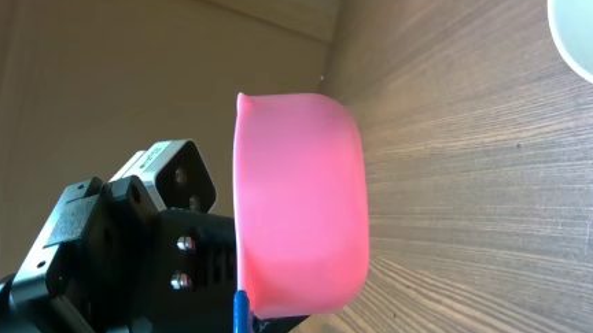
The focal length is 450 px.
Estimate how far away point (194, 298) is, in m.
0.147
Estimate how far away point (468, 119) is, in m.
0.410
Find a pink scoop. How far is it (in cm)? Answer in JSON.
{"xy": [299, 166], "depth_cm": 11.5}
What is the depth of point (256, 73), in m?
0.860
